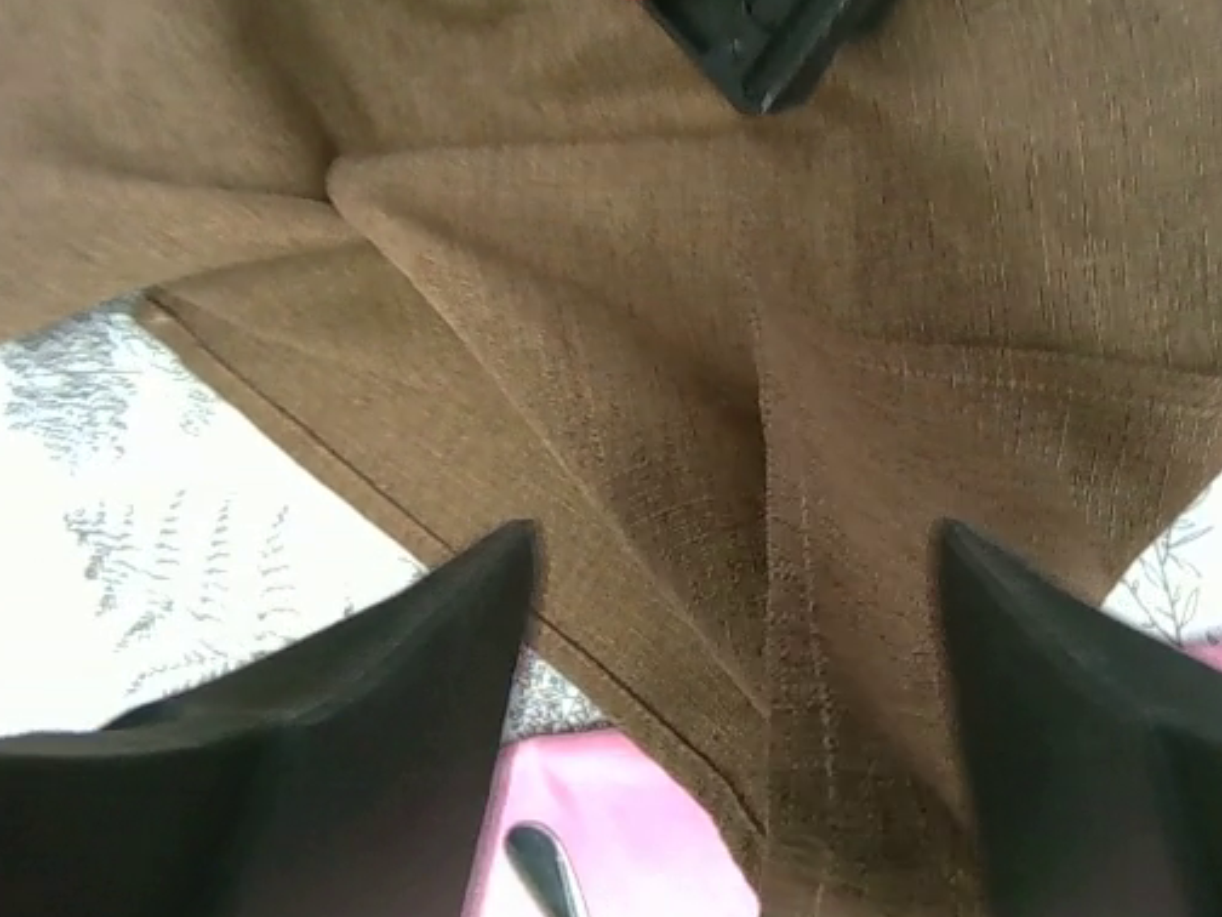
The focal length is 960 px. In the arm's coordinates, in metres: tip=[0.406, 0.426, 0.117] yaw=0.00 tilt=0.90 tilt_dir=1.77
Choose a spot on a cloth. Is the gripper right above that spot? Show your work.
Cloth: at (415, 188)
Where the gripper would land: (829, 494)
Error right in the picture ≈ -0.099 m
Error up in the picture ≈ 0.077 m
Picture right, in the arm's axes = (cos(yaw), sin(yaw)) = (cos(0.00), sin(0.00)) = (1.000, 0.000)
Picture up, in the arm's axes = (-sin(yaw), cos(yaw)) = (0.000, 1.000)
Move = error right × picture right + error up × picture up = -0.099 × (1.000, 0.000) + 0.077 × (0.000, 1.000) = (-0.099, 0.077) m
New position = tip + move = (0.406, 0.426) + (-0.099, 0.077) = (0.307, 0.503) m
Distance to move = √((-0.099)² + 0.077²) = 0.125 m
Lined up (within 0.02 m)? 0.125 ≥ 0.02, so no
